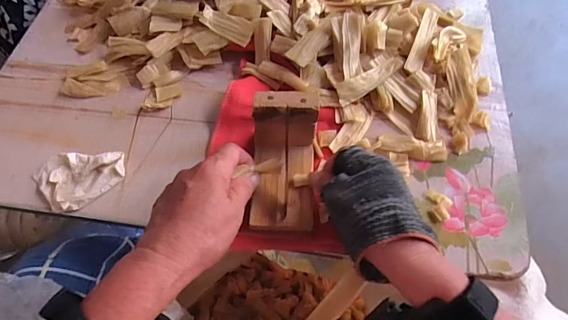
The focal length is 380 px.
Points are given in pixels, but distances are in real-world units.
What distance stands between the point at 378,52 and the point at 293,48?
10.2cm

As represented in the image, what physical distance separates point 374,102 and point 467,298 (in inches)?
9.33

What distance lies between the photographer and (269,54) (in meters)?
0.45

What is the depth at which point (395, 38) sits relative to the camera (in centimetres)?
44.8

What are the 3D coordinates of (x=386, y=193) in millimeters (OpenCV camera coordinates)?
(81, 26, 303)

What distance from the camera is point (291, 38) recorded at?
44.6 centimetres

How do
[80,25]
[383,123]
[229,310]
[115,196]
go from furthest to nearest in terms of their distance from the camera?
[229,310], [80,25], [383,123], [115,196]

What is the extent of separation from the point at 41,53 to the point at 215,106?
0.776 feet

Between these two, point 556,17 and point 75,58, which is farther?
point 556,17

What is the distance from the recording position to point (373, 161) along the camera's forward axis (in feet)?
1.05

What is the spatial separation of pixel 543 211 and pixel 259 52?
31.52 inches

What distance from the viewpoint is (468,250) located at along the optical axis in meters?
0.36

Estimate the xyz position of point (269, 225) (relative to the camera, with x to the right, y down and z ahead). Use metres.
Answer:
(-0.014, 0.061, 0.354)

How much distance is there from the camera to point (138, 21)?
1.551 feet

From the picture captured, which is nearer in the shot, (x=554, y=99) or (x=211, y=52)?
(x=211, y=52)

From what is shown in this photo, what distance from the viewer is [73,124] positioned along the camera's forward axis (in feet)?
1.40

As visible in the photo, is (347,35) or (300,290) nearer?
(347,35)

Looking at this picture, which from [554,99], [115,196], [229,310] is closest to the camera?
[115,196]

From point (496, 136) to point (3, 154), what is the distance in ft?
1.74

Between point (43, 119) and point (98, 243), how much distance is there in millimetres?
152

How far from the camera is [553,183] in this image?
0.90m

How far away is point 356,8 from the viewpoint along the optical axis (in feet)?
1.47

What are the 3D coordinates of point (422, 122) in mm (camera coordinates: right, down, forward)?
(151, -41, 419)
